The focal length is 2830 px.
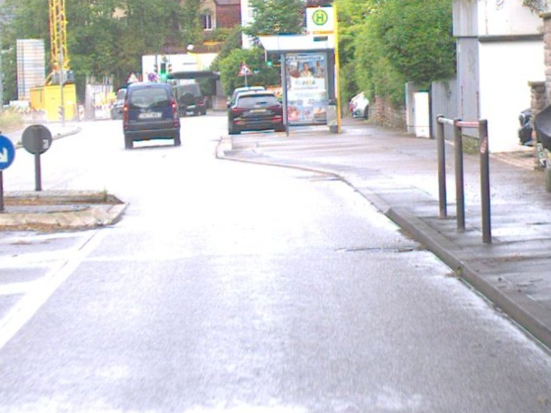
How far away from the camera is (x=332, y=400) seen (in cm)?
1388

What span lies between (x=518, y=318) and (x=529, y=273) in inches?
106

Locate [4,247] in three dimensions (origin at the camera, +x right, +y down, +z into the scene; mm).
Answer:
(-2563, 385, 26796)

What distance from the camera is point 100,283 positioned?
72.6ft

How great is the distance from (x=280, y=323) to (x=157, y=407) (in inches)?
180

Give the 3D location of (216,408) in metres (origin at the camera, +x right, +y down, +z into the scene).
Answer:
(-0.28, 0.96, 13.62)

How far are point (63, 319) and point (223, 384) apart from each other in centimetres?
432

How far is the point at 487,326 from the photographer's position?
17.8 m

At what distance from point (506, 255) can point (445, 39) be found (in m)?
45.7

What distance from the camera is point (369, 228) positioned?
2976 centimetres

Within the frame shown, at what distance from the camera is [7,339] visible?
1725 cm

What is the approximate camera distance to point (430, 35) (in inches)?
2700

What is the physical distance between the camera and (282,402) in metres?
13.8

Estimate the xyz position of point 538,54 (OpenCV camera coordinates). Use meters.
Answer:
(4.96, -2.85, 53.21)

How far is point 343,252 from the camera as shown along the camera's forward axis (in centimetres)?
2613

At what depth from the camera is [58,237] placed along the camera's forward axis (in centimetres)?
2851
